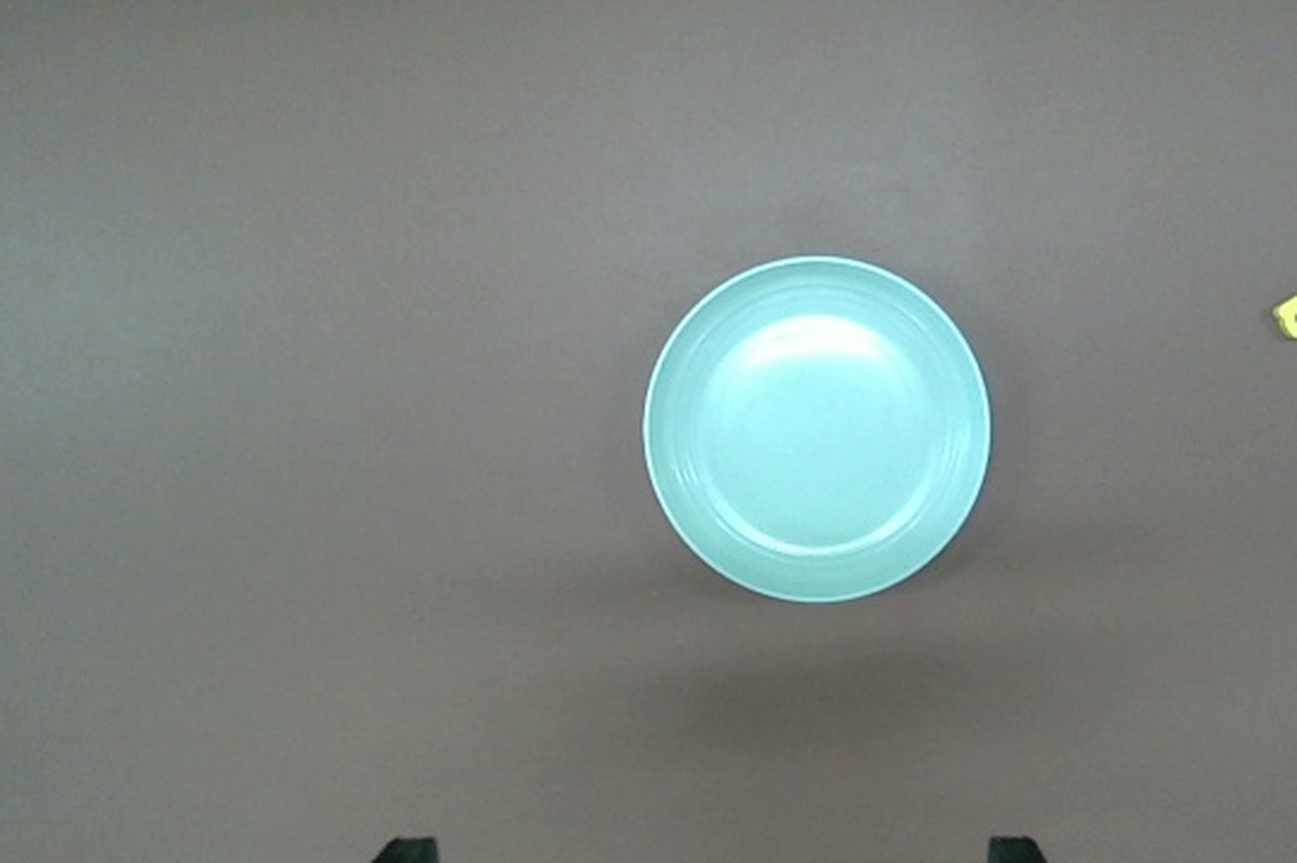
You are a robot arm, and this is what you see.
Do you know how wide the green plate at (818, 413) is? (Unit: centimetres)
~19.6cm
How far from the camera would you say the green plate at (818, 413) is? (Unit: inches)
~21.6in
